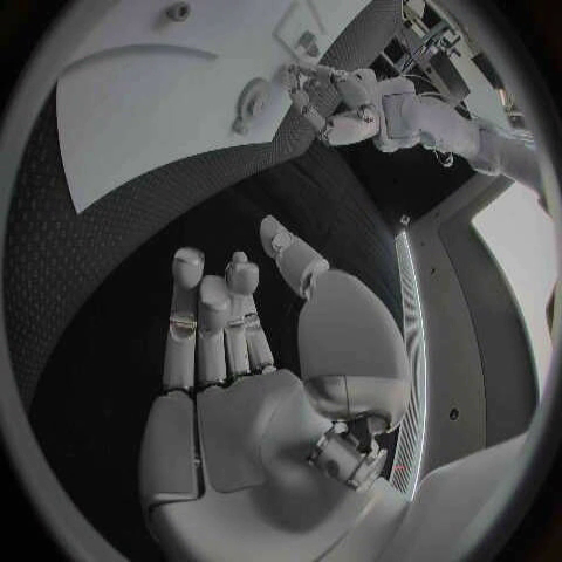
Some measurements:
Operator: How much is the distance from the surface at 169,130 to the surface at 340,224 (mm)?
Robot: Estimated: 1555 mm.
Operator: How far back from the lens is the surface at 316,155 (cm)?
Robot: That's 171.7 cm.
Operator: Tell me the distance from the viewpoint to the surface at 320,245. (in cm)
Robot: Depth: 121.5 cm.
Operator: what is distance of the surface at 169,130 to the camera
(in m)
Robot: I'd estimate 0.117 m.
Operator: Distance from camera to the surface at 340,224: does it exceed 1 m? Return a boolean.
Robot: true
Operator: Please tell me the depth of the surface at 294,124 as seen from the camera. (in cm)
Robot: About 37.0 cm.
